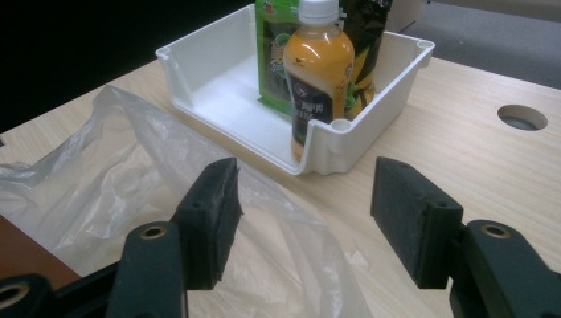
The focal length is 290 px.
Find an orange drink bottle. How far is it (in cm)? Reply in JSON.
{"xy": [318, 73], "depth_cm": 22.9}
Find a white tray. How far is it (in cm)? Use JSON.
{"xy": [212, 85], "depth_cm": 45.4}
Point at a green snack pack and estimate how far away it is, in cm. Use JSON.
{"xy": [273, 53], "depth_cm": 34.9}
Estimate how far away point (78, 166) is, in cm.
18.6
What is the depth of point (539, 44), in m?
1.668
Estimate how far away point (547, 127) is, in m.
0.326
